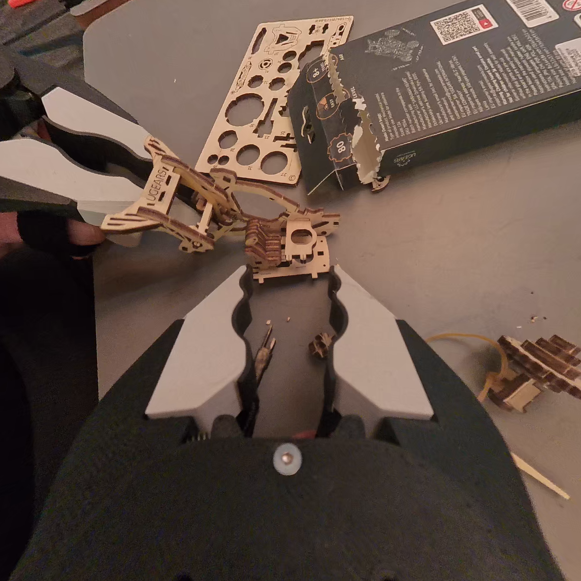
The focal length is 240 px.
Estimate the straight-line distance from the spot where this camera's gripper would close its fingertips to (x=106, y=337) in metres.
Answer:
0.148

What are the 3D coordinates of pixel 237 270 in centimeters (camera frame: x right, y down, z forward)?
(-2.6, -1.0, 12.1)

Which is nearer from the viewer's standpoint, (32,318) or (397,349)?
(397,349)

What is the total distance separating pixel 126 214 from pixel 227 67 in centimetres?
21.8

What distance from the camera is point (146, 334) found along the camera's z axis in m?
0.175

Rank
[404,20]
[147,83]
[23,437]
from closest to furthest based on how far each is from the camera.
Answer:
[23,437], [404,20], [147,83]

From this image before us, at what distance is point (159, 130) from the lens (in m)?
0.228

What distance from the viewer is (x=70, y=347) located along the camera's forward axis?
0.187 meters

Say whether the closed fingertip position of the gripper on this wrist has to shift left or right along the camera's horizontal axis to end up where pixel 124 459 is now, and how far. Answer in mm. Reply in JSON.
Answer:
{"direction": "left", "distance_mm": 36}

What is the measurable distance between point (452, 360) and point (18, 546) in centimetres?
27.7

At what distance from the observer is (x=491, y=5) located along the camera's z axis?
0.492ft

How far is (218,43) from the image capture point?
0.241 metres

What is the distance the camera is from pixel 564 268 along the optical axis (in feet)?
0.421

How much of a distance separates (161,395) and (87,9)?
51.0 centimetres

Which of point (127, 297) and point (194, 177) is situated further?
point (127, 297)

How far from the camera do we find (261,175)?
18.4 centimetres

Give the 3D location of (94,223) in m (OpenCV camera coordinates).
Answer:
(-0.101, -0.034, 0.125)

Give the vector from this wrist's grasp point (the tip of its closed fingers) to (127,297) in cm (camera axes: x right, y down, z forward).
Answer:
(-12.6, 2.1, 3.4)

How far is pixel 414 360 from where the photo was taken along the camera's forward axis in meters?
0.076

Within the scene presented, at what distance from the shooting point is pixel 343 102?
0.491ft

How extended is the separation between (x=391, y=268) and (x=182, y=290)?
0.144m

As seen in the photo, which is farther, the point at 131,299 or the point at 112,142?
the point at 131,299

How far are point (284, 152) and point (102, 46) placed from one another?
0.994 ft

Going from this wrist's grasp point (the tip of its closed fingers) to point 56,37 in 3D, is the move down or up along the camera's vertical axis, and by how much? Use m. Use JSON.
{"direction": "up", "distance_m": 1.787}

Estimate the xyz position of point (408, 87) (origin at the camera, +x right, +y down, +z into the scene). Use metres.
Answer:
(0.071, -0.122, 0.146)

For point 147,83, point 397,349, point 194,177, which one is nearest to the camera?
point 397,349

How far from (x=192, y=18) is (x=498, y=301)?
391mm
